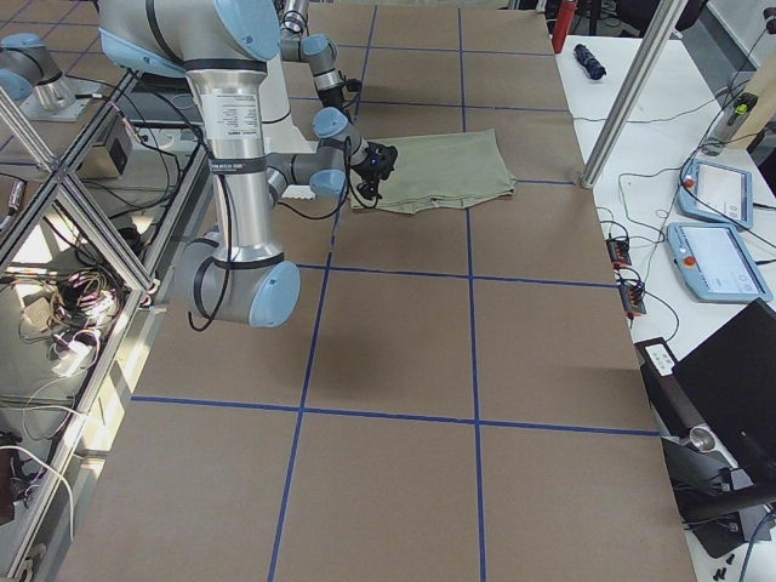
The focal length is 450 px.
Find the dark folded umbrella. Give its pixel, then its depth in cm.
(587, 61), 202.1 cm
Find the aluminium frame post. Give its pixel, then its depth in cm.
(661, 32), 103.3 cm
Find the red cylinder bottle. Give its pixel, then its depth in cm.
(564, 20), 199.2 cm
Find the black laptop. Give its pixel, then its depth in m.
(717, 399), 0.914 m
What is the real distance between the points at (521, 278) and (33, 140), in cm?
157.7
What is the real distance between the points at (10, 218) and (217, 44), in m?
1.222
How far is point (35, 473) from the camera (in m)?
1.606
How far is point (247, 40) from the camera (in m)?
0.604
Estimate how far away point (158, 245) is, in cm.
222.9
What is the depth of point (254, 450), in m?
0.970
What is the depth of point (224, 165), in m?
0.671
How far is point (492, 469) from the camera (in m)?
0.948
